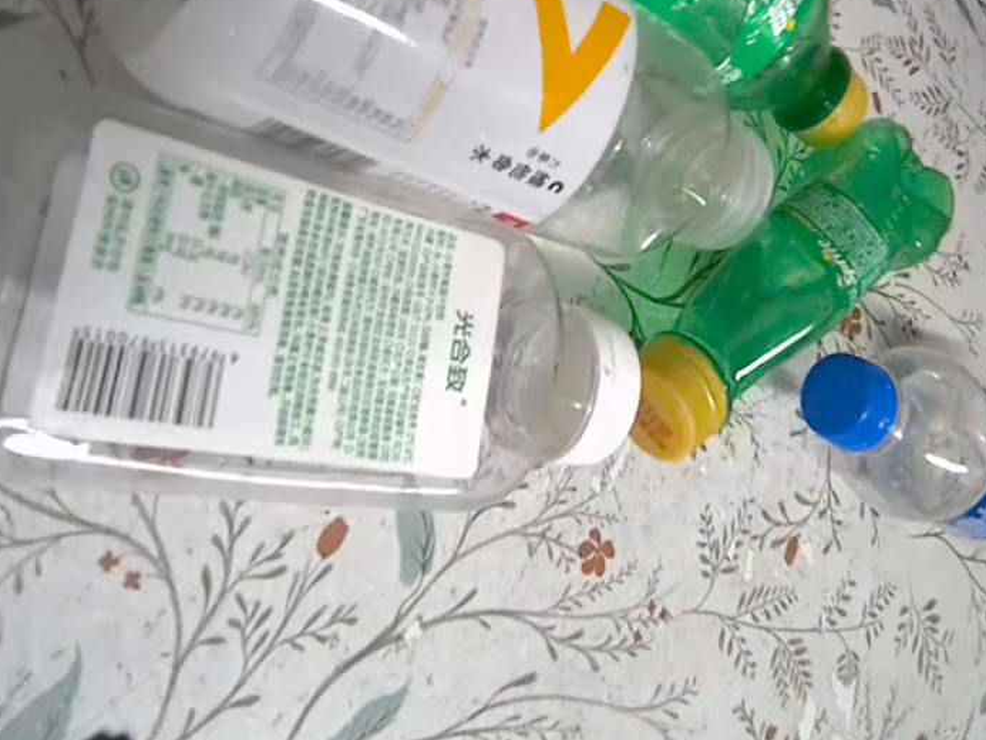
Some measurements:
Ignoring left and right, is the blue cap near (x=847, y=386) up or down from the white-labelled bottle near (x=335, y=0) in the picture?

Down

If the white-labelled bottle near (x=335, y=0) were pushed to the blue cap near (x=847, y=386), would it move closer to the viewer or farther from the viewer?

Farther

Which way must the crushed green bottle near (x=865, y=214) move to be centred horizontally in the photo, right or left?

Left

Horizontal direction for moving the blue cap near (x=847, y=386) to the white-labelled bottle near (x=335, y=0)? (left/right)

Left

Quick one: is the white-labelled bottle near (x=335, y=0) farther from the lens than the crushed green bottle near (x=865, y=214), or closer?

Closer

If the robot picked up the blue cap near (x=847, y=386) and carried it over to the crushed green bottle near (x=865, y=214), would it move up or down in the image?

Up

